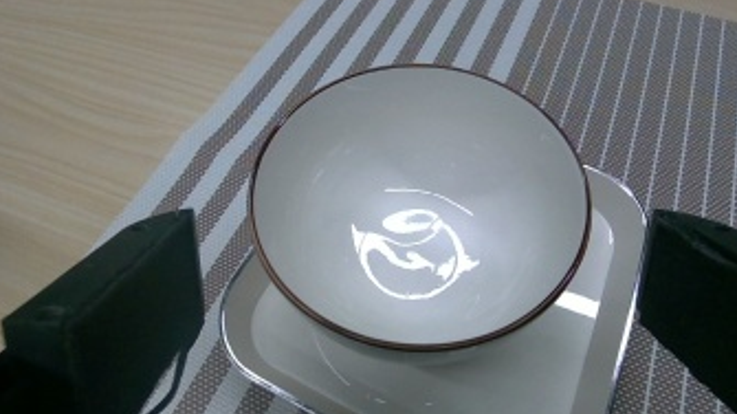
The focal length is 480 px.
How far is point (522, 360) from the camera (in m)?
0.195
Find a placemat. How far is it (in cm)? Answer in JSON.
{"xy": [658, 78], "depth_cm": 28.4}
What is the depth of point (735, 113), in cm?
26.7
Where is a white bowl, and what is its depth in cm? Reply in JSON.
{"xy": [419, 197], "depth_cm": 20.4}
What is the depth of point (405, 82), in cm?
19.3
